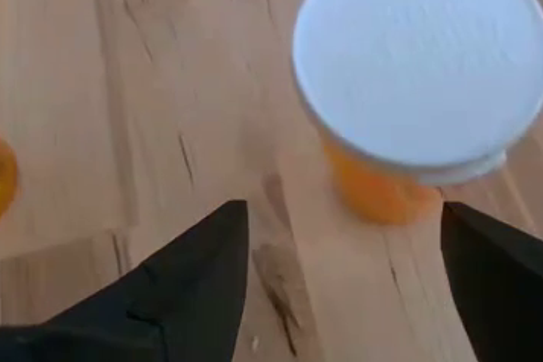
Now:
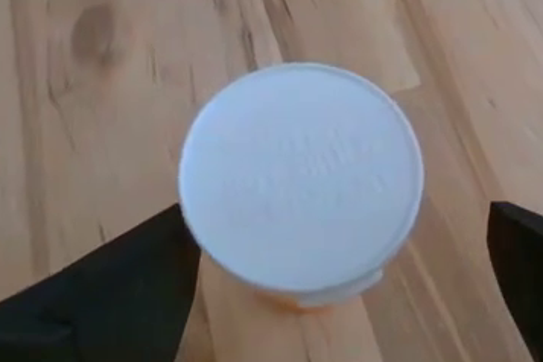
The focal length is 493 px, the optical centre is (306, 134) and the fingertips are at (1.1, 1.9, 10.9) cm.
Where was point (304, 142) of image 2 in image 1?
[422, 16]
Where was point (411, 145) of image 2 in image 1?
[538, 19]
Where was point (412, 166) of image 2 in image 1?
[542, 41]
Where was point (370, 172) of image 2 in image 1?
[494, 47]
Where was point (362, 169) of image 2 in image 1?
[486, 45]
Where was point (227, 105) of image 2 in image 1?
out of view
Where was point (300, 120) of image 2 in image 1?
out of view
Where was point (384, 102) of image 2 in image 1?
out of view
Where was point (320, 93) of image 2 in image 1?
out of view
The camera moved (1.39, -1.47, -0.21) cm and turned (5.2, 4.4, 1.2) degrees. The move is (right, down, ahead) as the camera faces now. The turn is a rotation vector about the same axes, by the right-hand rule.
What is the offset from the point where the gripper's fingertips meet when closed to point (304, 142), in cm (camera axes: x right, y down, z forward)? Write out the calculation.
In image 1: (422, 16)
Lens distortion: small
With the camera's turn undone = (422, 16) rotated by (-5.2, -4.4, -1.2) degrees = (379, 62)
Shift in y = 62 - 142 = -80 px
Pixels from centre = 62 - 134 = -72 px
Depth = (focal length · move down - pixels from centre · move ahead) / shift = (493 · (-1.47) - (-72) · (-0.21)) / (-80) = (-724.71 - 15.12) / (-80) = -739.83 / (-80) = 9.2 cm
Right of the camera = (x - centre x) · depth / focal length = (304 - 306) · 9.2 / 493 = 0.0 cm
Down from the camera = (y - centre y) · depth / focal length = (142 - 134) · 9.2 / 493 = 0.1 cm
From the fingertips = (right, down, depth) - fingertips = (0.0, 0.1, 9.2) - (1.1, 1.9, 10.9) = (-1.1, -1.8, -1.7) cm
Between the fingers? no
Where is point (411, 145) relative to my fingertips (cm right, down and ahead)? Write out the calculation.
In image 1: (538, 19)
Lens distortion: small
With the camera's turn undone = (538, 19) rotated by (-5.2, -4.4, -1.2) degrees = (488, 64)
Shift in y = 64 - 145 = -81 px
Pixels from centre = 64 - 134 = -70 px
Depth = (focal length · move down - pixels from centre · move ahead) / shift = (493 · (-1.47) - (-70) · (-0.21)) / (-81) = (-724.71 - 14.7) / (-81) = -739.41 / (-81) = 9.1 cm
Right of the camera = (x - centre x) · depth / focal length = (411 - 306) · 9.1 / 493 = 1.9 cm
Down from the camera = (y - centre y) · depth / focal length = (145 - 134) · 9.1 / 493 = 0.2 cm
From the fingertips = (right, down, depth) - fingertips = (1.9, 0.2, 9.1) - (1.1, 1.9, 10.9) = (0.8, -1.7, -1.8) cm
Between the fingers? no
